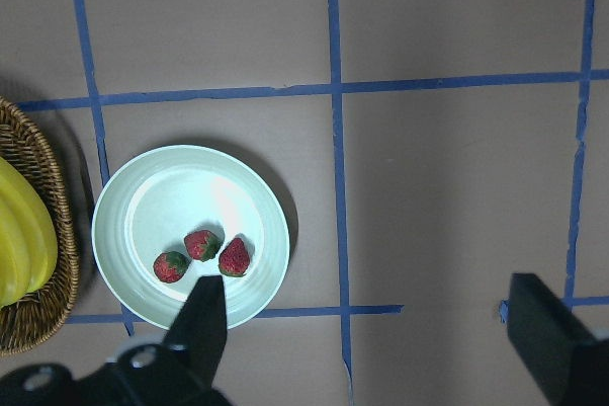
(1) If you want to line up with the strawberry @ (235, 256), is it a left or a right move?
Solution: left
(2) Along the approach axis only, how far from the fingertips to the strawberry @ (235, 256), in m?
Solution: about 0.293 m
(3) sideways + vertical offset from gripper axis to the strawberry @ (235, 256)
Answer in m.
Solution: left by 0.114 m, then down by 0.107 m
